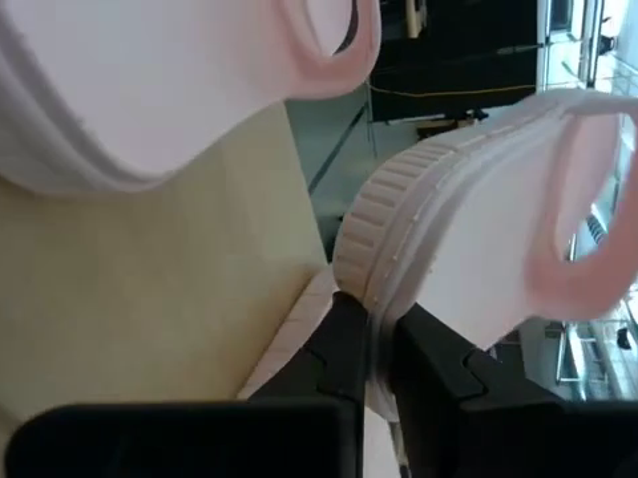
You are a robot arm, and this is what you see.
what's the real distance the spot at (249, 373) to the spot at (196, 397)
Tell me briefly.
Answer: Best guess: 4.2 cm.
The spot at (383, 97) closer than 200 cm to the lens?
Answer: No.
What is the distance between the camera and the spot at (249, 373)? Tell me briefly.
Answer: 20.1 cm.
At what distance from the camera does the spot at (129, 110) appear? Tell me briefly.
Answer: Estimated at 8.9 cm.
